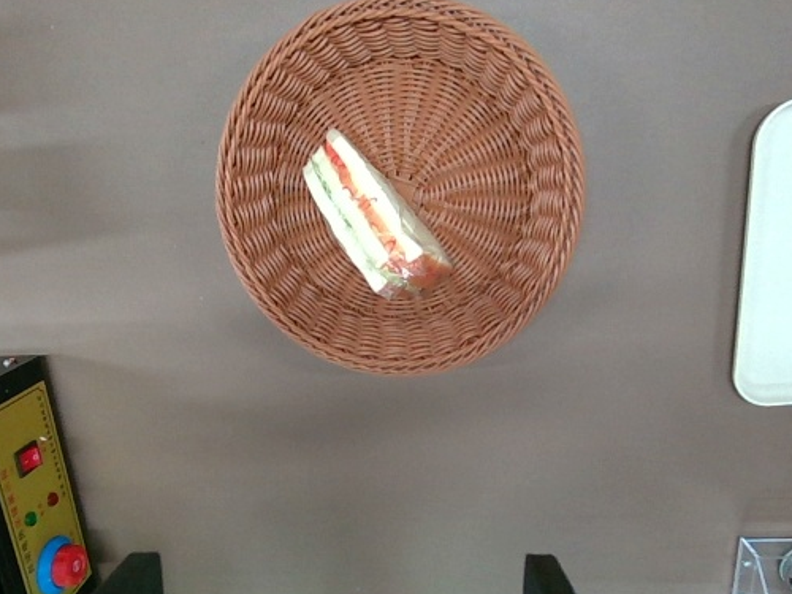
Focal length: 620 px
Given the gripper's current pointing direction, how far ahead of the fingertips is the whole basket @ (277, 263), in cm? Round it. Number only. 40
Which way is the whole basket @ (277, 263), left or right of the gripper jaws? left
